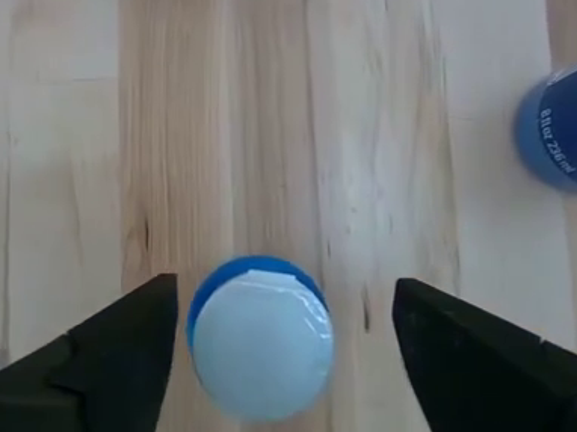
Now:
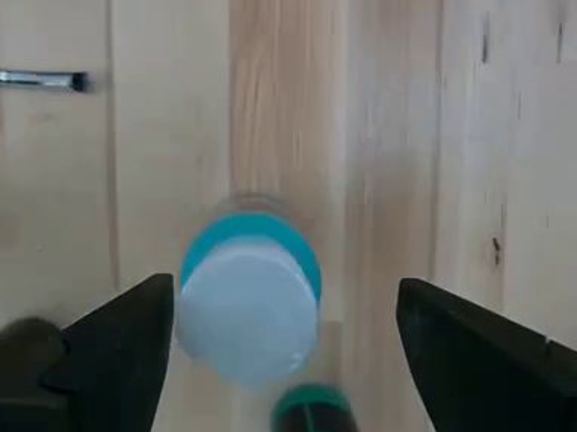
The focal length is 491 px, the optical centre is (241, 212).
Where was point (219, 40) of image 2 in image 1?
hidden
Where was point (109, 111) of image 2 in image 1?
hidden
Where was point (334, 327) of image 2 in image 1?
out of view
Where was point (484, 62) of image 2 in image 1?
[364, 333]
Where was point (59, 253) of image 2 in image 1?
out of view
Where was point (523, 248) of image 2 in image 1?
out of view
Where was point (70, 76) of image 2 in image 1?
out of view
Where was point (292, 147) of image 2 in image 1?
[184, 422]
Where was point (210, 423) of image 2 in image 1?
out of view
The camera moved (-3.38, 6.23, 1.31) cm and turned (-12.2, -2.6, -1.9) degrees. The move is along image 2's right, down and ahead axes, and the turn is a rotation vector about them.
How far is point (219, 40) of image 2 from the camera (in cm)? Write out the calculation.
Same point in image 1: hidden, so can't triangulate
Depth by eye ≈ 18.1 cm
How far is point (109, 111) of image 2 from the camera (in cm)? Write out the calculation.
Same point in image 1: hidden, so can't triangulate
Depth by eye ≈ 18.5 cm
